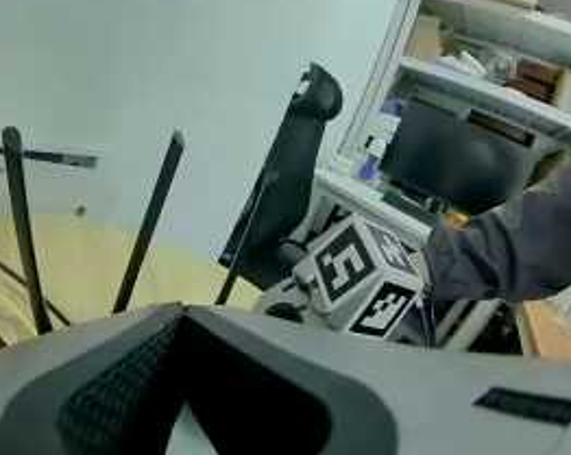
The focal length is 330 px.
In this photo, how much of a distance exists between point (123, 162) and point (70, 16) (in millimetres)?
273

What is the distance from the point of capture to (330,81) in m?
1.14

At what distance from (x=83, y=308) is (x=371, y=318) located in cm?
28.7

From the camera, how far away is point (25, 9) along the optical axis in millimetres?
254

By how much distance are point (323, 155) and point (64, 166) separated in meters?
1.53

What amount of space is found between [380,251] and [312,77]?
2.906 feet

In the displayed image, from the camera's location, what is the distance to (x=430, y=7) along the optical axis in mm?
1735

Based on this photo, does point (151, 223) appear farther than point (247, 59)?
No

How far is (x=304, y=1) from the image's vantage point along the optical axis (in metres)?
0.67

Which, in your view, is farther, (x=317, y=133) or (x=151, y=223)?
(x=317, y=133)

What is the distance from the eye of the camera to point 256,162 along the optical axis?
0.88 meters

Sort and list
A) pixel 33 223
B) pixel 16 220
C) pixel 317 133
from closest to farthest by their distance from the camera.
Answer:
pixel 16 220 < pixel 33 223 < pixel 317 133

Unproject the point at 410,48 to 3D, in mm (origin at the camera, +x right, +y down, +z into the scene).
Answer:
(769, -963, 1725)

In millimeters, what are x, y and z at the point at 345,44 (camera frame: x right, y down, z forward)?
(317, -820, 1398)

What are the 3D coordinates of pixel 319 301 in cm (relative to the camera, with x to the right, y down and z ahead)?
(3.2, 6.8, 31.8)

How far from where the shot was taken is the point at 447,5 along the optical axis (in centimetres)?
161.9

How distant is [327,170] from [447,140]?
581mm

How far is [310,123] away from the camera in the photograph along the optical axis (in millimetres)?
1193

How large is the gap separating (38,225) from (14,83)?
0.20 m

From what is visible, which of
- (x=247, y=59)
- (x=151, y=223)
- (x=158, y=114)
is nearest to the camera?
(x=151, y=223)

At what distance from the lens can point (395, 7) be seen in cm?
165.9

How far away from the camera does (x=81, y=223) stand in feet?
1.46
